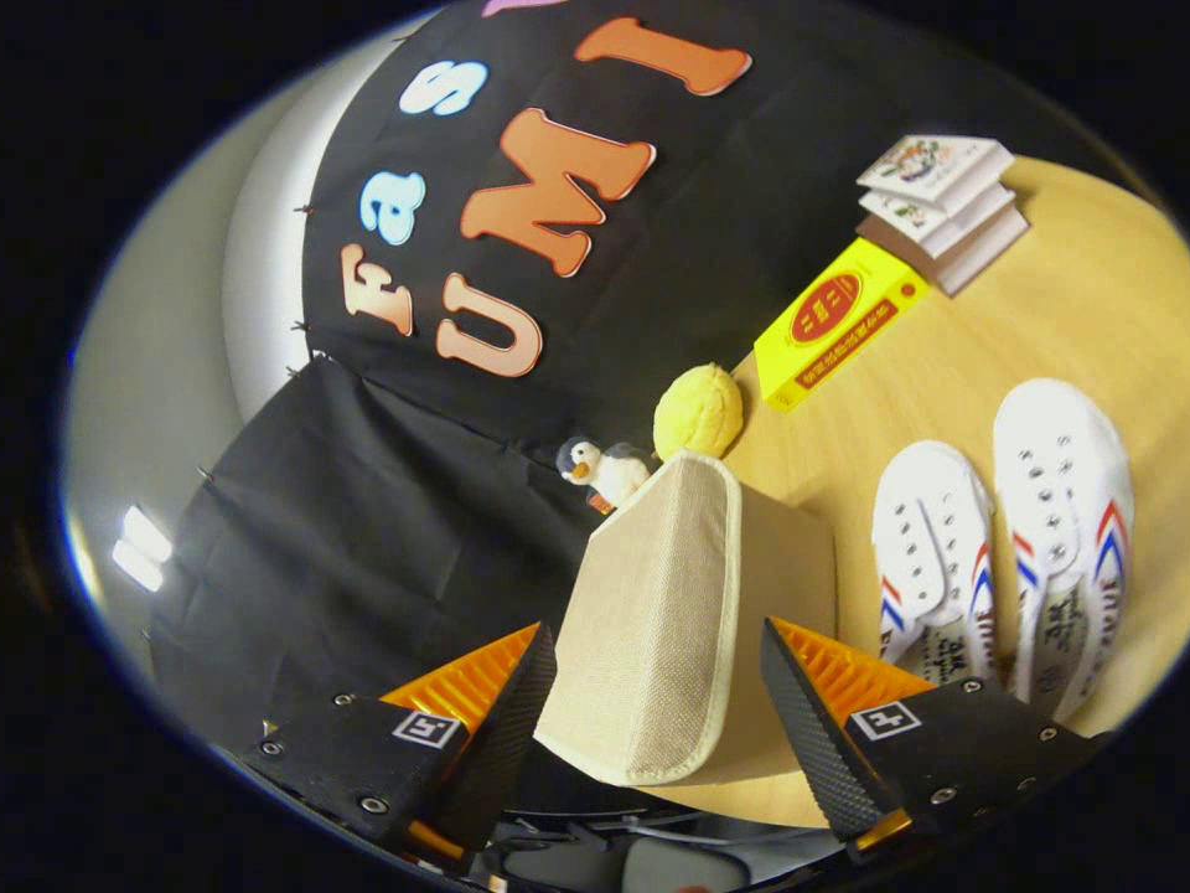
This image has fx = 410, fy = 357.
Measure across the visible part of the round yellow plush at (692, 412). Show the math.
True size ≈ 11.4 cm
Edge pixels: (654, 415), (742, 409)
Size in pixels = √((742 - 654)² + (415 - 409)²) = 88 px
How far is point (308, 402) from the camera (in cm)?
91.5
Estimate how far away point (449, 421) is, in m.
1.103
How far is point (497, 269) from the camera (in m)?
0.695
